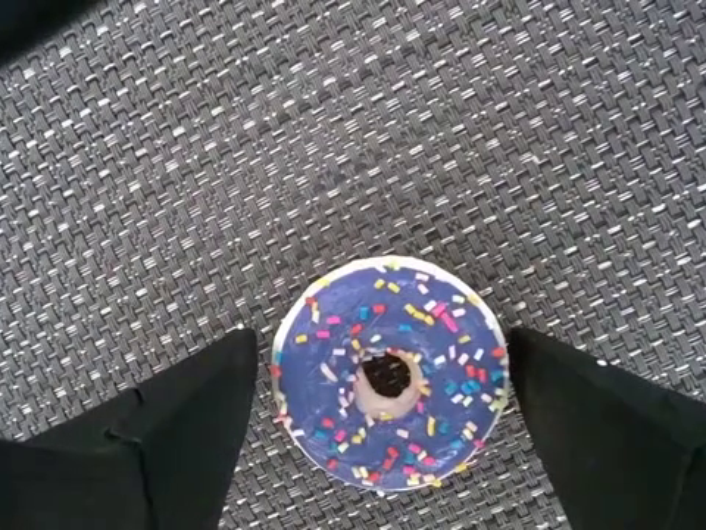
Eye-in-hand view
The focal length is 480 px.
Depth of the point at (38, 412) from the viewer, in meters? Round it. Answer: 0.12 m
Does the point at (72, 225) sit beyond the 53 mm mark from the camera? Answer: Yep
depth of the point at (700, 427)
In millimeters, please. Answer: 63 mm
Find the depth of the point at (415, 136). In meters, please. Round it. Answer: 0.11 m
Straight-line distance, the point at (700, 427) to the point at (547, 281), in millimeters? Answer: 52 mm
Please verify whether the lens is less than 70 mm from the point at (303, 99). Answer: Nope
